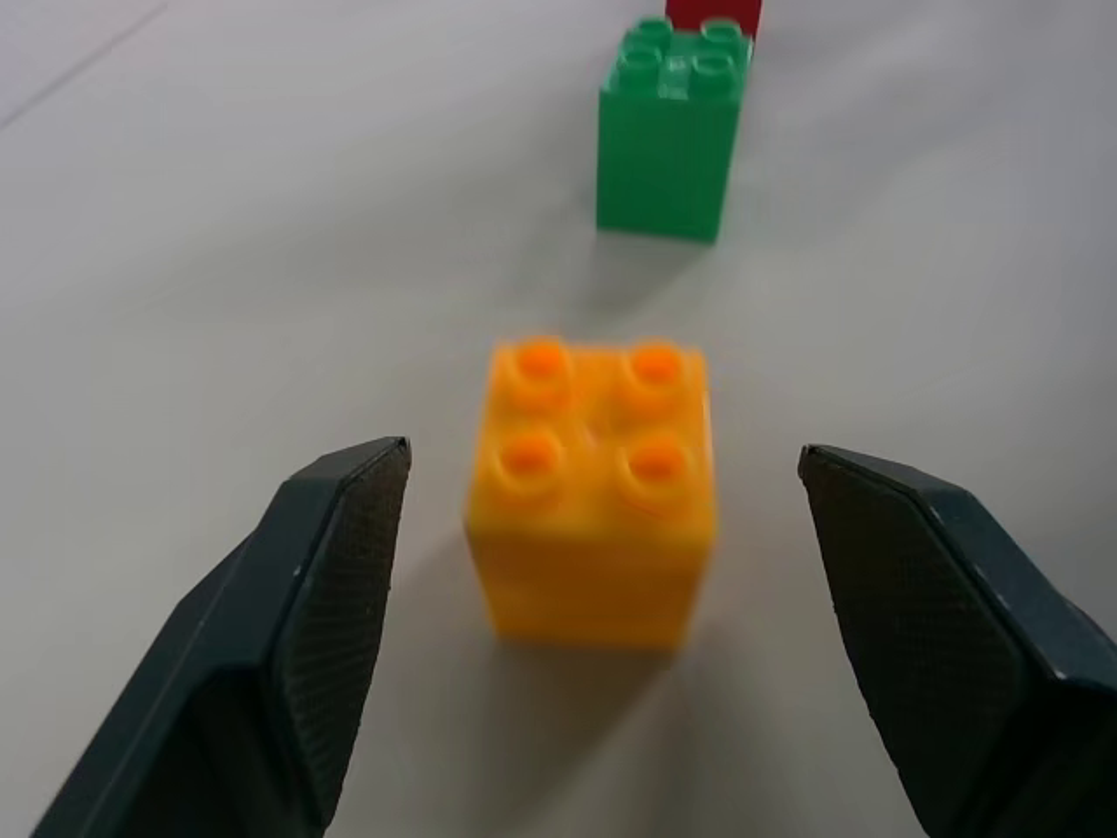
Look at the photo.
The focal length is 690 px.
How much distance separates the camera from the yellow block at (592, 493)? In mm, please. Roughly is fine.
85
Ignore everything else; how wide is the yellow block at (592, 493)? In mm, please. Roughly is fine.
29
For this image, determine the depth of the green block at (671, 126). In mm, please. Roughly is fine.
148
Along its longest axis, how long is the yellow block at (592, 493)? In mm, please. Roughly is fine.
45
